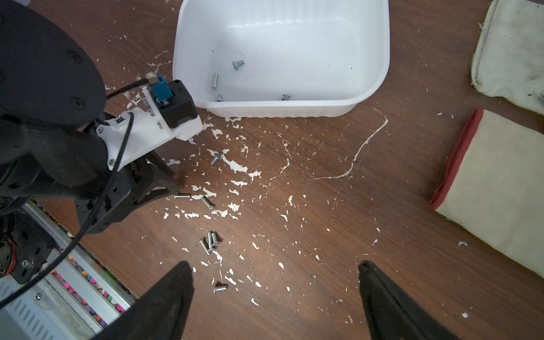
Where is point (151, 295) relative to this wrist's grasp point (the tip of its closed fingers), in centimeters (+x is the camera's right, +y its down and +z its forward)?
(-4.8, -0.4, -2.1)

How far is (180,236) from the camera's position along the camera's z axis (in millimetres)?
271

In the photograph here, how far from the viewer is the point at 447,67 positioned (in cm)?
24.8

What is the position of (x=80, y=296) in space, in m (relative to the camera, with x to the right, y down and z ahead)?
(-0.283, 0.179, 0.279)

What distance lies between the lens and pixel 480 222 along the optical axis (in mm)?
204

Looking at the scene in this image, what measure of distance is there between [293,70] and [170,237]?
11.22 inches

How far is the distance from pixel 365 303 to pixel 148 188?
0.21 metres

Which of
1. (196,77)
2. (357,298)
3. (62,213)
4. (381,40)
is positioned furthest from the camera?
(62,213)

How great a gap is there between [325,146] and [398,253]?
0.15m

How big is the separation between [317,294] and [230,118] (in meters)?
0.25

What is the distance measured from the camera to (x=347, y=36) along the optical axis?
269mm

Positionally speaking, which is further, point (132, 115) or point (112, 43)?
point (112, 43)

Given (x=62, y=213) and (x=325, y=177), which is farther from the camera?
(x=62, y=213)

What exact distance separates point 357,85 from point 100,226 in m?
0.32

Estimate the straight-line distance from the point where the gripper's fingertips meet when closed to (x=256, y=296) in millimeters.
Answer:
187

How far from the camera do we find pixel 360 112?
10.10 inches

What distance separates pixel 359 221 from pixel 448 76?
21.0cm

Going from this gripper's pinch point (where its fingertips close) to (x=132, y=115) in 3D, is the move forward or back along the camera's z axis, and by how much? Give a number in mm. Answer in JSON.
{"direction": "forward", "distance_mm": 64}

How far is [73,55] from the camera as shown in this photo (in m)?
0.11

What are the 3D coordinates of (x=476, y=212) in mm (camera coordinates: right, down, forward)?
(219, 48, 206)

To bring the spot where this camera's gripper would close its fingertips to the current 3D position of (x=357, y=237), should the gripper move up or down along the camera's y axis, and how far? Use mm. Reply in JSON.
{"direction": "down", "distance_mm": 34}

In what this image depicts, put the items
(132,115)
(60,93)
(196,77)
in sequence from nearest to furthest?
(60,93) → (132,115) → (196,77)

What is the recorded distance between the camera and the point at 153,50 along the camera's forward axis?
31.7 cm

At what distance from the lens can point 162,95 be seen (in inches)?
6.50

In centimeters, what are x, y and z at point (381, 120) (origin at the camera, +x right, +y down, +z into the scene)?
(14.3, -5.5, 25.2)

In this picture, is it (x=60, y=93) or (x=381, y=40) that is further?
(x=381, y=40)

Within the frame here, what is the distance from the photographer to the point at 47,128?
4.13 inches
